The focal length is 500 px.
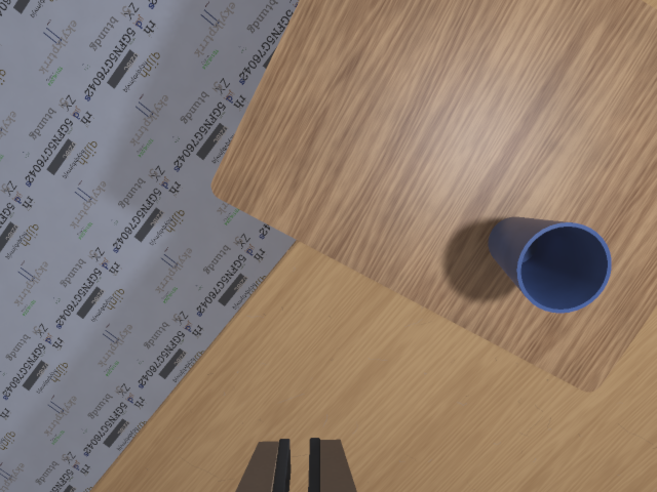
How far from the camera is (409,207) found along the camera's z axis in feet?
1.570

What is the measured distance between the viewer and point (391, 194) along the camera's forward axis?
0.477 metres

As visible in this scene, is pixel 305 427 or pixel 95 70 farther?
pixel 95 70

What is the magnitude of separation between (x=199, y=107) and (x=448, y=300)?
37.37 inches

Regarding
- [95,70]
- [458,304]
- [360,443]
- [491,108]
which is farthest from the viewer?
[95,70]

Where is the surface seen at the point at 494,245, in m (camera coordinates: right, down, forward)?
(0.153, 0.000, 0.456)

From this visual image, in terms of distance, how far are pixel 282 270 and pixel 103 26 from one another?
1031mm

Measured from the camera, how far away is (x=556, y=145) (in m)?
0.465

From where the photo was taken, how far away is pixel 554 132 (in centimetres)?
46.2

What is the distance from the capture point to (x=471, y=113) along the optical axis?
1.511 ft

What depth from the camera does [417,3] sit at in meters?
0.443

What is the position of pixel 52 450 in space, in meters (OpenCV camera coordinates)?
(-0.794, 0.590, 1.428)

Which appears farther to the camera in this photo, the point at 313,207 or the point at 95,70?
the point at 95,70

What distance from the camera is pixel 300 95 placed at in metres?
0.461

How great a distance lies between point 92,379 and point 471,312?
123.3 cm

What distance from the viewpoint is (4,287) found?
133.6cm

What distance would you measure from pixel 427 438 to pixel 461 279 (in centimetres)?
17.7
